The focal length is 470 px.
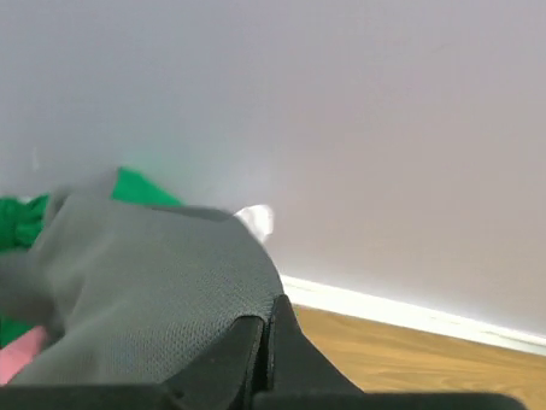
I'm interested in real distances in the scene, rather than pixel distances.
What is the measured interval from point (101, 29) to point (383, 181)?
10.46 inches

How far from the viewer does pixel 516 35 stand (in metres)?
0.316

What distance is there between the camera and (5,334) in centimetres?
37.8

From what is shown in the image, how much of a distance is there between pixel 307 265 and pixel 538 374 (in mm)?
381

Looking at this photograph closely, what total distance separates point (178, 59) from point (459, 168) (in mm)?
255

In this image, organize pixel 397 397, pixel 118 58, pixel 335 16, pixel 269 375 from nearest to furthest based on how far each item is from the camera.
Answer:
pixel 397 397 < pixel 269 375 < pixel 335 16 < pixel 118 58

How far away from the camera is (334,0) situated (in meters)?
0.310

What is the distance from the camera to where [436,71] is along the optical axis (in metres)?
0.344

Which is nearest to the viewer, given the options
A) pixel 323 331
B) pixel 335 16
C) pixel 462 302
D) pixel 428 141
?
pixel 335 16

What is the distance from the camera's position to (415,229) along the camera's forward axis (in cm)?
50.1

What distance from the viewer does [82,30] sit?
0.347 m

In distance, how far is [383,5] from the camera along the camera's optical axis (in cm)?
30.9

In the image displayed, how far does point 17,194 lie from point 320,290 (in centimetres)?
36.8

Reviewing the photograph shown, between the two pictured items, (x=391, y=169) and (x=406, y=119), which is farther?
(x=391, y=169)

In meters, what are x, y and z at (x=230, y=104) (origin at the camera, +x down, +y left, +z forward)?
(-0.080, 0.033, 0.388)

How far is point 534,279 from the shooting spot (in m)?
0.558

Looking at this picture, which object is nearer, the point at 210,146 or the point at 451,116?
the point at 451,116

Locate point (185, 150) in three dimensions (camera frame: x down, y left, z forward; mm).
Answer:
(-49, 79, 436)

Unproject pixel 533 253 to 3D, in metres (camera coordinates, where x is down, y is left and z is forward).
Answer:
(0.055, -0.294, 0.516)

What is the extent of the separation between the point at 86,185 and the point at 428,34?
351 millimetres

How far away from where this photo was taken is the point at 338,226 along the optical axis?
0.508 m

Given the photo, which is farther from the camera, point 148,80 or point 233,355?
point 148,80

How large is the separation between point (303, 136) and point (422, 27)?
13.1cm
